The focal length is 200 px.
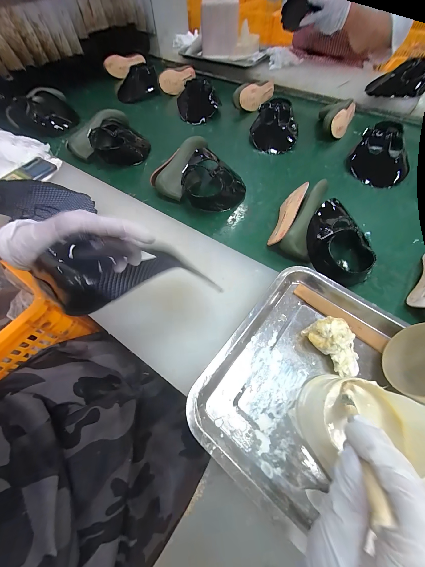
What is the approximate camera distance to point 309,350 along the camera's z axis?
289mm

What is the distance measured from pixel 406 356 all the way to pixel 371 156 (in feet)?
1.787

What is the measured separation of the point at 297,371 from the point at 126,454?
265mm

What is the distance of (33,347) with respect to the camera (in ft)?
1.326

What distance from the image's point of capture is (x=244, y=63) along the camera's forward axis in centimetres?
79.2

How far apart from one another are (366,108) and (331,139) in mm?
242

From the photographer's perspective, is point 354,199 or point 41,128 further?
point 41,128

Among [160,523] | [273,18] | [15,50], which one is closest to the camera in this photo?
[160,523]

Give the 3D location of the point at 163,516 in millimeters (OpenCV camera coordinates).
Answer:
(-70, 332, 285)

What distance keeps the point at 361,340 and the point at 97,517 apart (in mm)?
413

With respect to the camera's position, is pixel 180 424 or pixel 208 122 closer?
pixel 180 424

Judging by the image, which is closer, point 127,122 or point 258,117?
point 258,117

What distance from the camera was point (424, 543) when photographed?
9.2 centimetres

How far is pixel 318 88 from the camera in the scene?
27.85 inches

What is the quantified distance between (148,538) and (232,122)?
1.042 metres

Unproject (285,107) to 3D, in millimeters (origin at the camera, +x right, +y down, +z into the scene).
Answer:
(221, -534, 609)

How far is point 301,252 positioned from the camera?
0.401 meters

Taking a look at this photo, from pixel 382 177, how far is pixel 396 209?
11.6 cm

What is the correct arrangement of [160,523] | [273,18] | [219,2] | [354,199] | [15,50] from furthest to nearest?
[273,18] > [15,50] > [219,2] > [354,199] > [160,523]

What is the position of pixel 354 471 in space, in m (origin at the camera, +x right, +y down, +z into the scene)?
(0.089, 0.118, 0.126)

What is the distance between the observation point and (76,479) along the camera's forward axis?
0.248 meters

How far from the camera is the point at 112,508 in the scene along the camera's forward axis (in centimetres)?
25.1

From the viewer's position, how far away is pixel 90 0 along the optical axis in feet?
2.651
